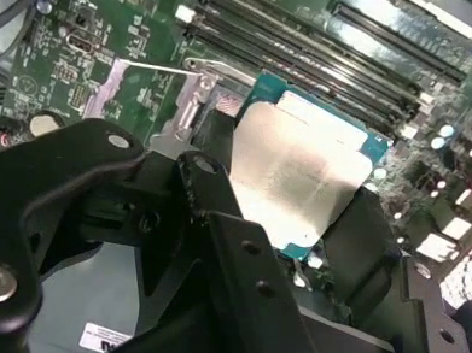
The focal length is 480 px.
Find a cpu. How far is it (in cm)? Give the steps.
Pixel: (295, 175)
Edge pixels: (233, 135), (348, 204)
Size in the image = sqrt((348 - 233)**2 + (204 - 135)**2) = 134 px
Actual size ~ 4.2 cm
Depth = focal length * actual size / size in the image = 480 * 4.2 / 134 = 15.0 cm
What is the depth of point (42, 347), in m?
0.228
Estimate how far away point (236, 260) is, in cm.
8.1
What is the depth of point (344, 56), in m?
0.282
